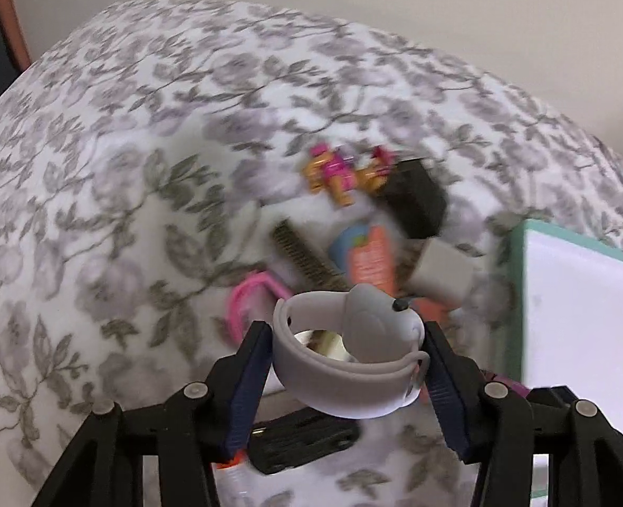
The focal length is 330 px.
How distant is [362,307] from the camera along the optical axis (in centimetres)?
11.7

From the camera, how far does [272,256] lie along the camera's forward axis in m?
0.240

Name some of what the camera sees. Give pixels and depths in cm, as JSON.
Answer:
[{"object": "orange card", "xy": [370, 260], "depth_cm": 22.1}, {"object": "comb", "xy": [304, 255], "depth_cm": 21.9}, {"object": "black multitool", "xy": [304, 443], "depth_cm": 16.5}, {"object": "floral bedspread", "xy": [96, 178], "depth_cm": 26.4}, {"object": "black box", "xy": [418, 197], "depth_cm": 21.6}]

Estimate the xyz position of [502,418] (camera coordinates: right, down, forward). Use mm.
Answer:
(43, 39, 59)

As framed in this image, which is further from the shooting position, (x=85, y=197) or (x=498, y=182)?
(x=498, y=182)

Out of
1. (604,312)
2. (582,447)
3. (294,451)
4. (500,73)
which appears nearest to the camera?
(582,447)

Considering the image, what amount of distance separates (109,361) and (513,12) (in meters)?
0.596

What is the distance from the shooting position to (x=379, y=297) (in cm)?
11.7

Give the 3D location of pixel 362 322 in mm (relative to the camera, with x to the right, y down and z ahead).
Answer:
(19, 26, 116)

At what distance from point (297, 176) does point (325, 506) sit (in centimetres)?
25.7

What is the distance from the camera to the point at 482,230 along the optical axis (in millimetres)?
257

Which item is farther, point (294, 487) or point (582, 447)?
point (294, 487)

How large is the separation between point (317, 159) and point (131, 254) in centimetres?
17.0

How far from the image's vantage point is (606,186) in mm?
295

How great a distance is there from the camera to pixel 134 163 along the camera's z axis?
0.272 meters

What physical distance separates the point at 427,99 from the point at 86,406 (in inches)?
17.61

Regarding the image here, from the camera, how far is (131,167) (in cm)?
27.0

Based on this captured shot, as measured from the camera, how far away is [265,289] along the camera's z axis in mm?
230
